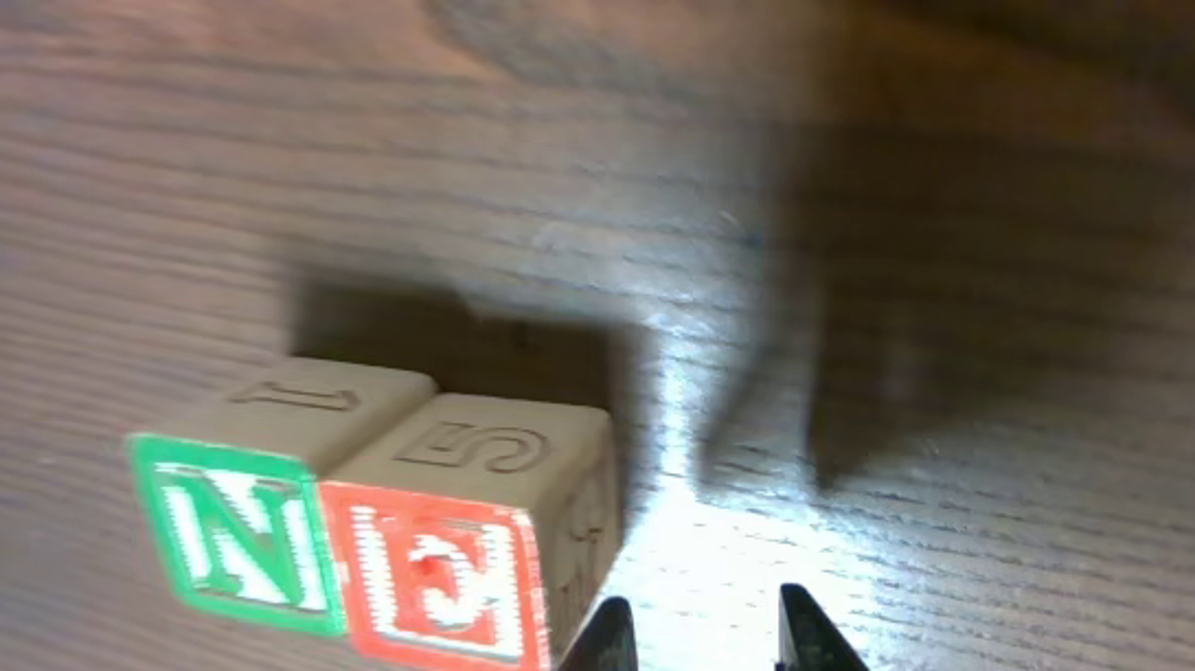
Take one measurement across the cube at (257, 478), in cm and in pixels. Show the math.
Actual size ≈ 4.1 cm
Edges: (208, 609), (302, 359)
Apparent size = sqrt((302 - 208)^2 + (609 - 359)^2) = 267 px
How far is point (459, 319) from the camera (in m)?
0.11
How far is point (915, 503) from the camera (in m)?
0.11
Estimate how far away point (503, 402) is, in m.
0.11
